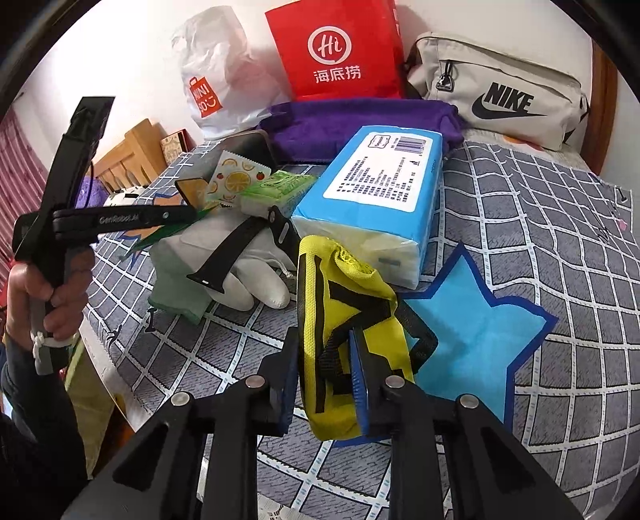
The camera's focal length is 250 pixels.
From the lens, the spot at column 226, row 236 is about 0.20 m away.
From the lens, the spot at column 189, row 87 is about 0.37 m away.
From the lens, the spot at column 121, row 239 is about 0.33 m away.
